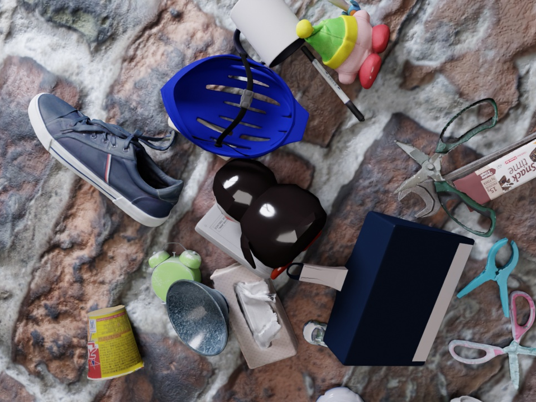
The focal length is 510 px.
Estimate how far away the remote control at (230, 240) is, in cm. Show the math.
Edges: (204, 214), (271, 272)
Physical size across the view ≈ 14.7 cm
Size in pixels = √((271 − 204)² + (272 − 214)²) = 89 px
Depth = focal length × physical size ÷ size in pixels = 510 × 14.7 ÷ 89 = 84.2 cm
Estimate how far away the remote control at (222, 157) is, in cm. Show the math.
Edges: (167, 120), (227, 160)
Physical size across the view ≈ 12.1 cm
Size in pixels = √((227 − 167)² + (160 − 120)²) = 72 px
Depth = focal length × physical size ÷ size in pixels = 510 × 12.1 ÷ 72 = 85.7 cm
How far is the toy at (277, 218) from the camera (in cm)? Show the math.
Edges: (222, 166), (302, 251)
Physical size across the view ≈ 18.2 cm
Size in pixels = √((302 − 222)² + (251 − 166)²) = 117 px
Depth = focal length × physical size ÷ size in pixels = 510 × 18.2 ÷ 117 = 79.3 cm
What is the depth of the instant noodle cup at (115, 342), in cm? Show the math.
Edges: (115, 306), (115, 377)
Physical size across the view ≈ 12.9 cm
Size in pixels = 377 − 306 = 71 px
Depth = focal length × physical size ÷ size in pixels = 510 × 12.9 ÷ 71 = 92.7 cm
